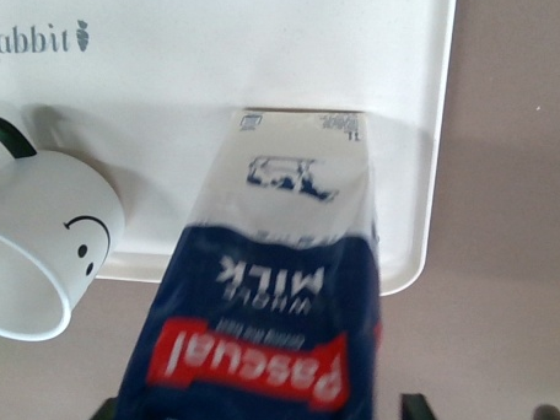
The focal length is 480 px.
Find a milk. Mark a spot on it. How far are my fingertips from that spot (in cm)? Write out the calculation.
Where the fingertips would meet: pixel (266, 404), depth ≈ 16.4 cm
Milk: pixel (270, 303), depth ≈ 15.0 cm
Ahead = object depth - fingertip depth = 15.0 - 16.4 = -1.4 cm
Right of the fingertips ≈ 0.2 cm
Down from the fingertips ≈ -3.7 cm
Straight-line distance = sqrt(ahead^2 + right^2 + down^2) = sqrt((-1.4)^2 + 0.2^2 + (-3.7)^2) = 4.0 cm
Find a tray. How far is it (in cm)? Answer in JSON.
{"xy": [209, 46], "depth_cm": 25.3}
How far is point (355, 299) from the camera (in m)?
0.152
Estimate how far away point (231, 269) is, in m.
0.161
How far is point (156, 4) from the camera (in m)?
0.244
